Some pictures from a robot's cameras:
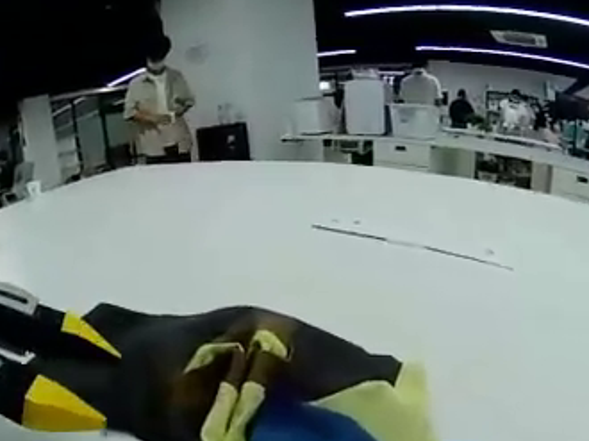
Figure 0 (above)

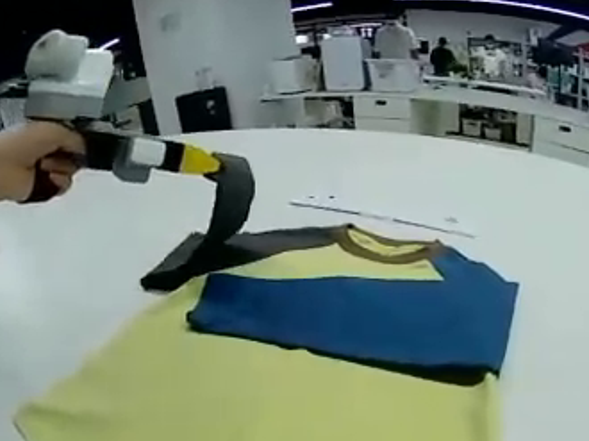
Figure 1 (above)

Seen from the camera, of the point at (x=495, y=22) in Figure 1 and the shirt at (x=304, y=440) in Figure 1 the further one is the point at (x=495, y=22) in Figure 1.
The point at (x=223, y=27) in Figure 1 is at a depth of 2.73 m.
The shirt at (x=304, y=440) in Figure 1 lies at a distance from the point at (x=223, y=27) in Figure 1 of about 3.10 m.
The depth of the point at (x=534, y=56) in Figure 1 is 4.56 m.
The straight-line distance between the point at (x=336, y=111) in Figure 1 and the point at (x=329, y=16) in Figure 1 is 3.78 m.
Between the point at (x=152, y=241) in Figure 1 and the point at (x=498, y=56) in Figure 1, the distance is 6.15 m.
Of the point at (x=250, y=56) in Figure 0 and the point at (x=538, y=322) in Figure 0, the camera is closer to the point at (x=538, y=322) in Figure 0.
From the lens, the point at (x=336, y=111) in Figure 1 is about 3.21 m away.
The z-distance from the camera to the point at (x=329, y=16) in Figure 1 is 5.89 m.
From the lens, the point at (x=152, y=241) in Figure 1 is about 0.55 m away.
